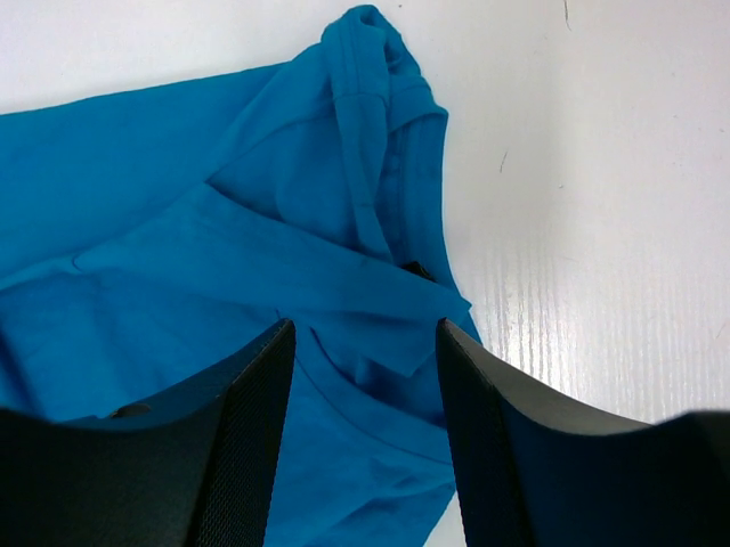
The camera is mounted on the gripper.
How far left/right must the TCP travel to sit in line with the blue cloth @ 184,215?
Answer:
8.9 centimeters left
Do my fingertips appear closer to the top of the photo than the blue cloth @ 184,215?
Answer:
no
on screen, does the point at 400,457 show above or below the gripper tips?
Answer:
below
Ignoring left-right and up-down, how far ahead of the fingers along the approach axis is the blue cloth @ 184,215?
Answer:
7.8 centimeters
